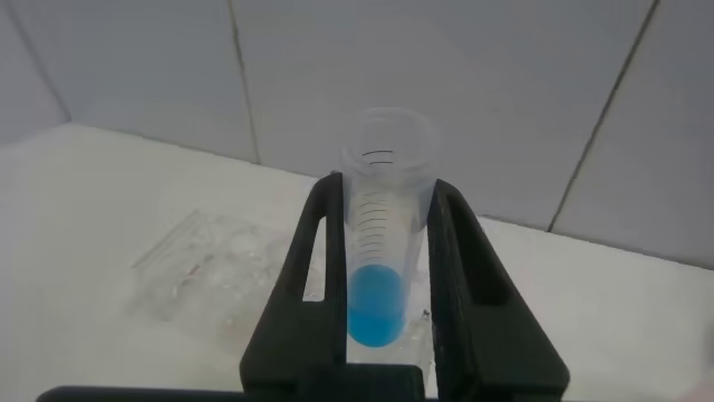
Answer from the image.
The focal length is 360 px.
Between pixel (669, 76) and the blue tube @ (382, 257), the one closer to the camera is the blue tube @ (382, 257).
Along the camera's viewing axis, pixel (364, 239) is 4.8 in out.
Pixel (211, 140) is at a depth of 21.5 in.
